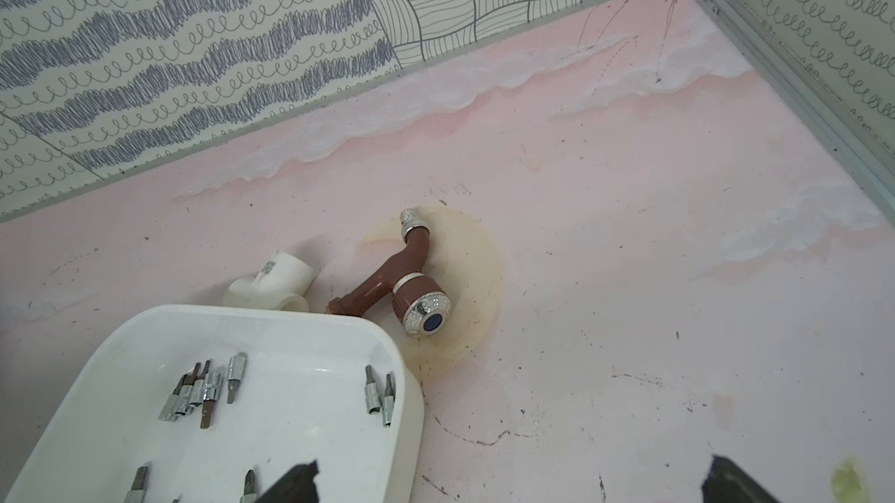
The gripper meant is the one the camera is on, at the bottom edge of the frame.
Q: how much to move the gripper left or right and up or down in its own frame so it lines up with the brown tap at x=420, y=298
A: Left 63 millimetres, then down 71 millimetres.
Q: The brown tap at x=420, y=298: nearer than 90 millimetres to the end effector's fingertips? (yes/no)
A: No.
